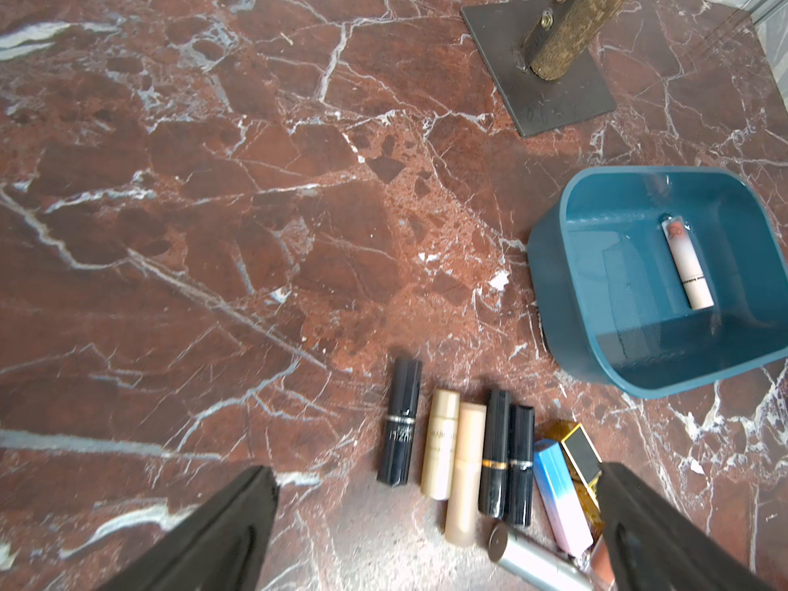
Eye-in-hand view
1. Is the lipstick @ x=408, y=370 located on the left relative to the gripper in this image? Answer yes or no.
Yes
2. Is the teal storage box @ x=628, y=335 located on the left relative to the gripper in this image? Answer yes or no.
No
3. how far ahead along the gripper direction is the lipstick @ x=408, y=370
I need it in centimetres. Tell me briefly.
Around 11.9 cm forward.
4. If the end effector travels 9 cm straight along where it's pointed, does it stop short of the teal storage box? Answer yes or no.
Yes
